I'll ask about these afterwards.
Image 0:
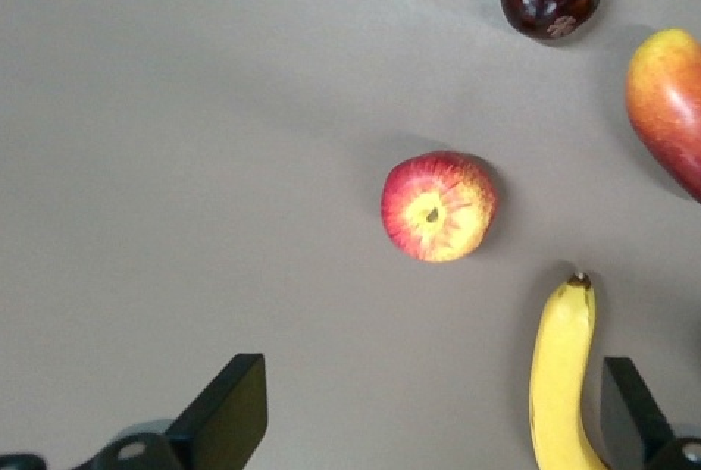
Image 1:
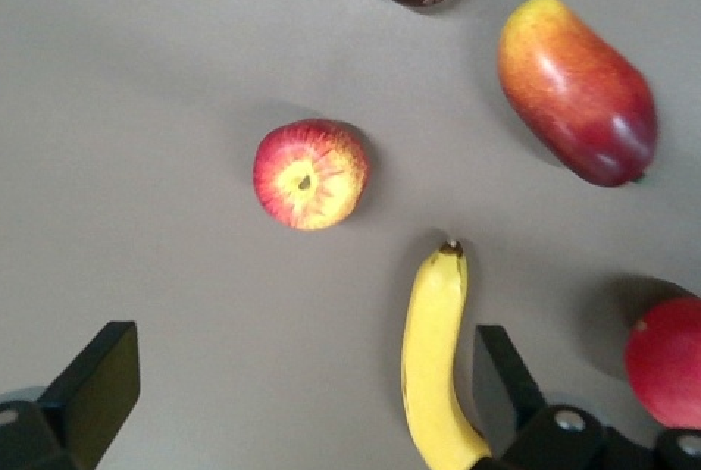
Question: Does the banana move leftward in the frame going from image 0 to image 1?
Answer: yes

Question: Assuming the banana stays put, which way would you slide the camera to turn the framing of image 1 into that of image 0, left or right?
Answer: left

